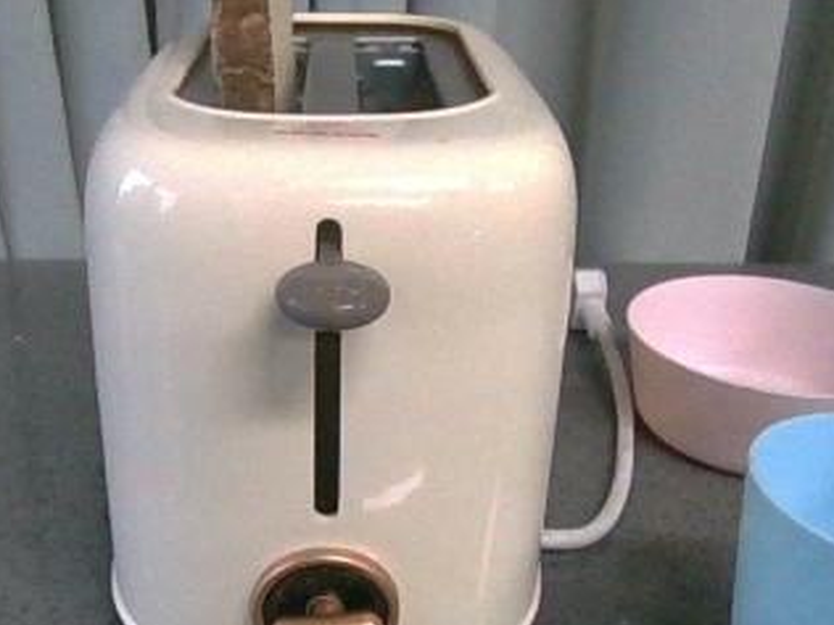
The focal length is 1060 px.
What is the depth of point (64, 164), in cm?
60.1
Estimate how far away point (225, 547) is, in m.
0.277
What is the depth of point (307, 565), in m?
0.272
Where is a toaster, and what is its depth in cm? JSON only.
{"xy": [333, 280], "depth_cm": 22.2}
